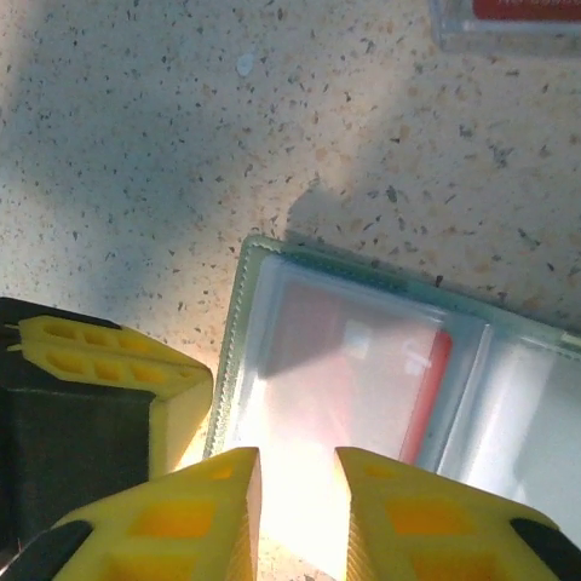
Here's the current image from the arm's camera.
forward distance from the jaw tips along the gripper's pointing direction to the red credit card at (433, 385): 39 millimeters
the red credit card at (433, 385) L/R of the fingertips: right
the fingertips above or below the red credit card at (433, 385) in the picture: below
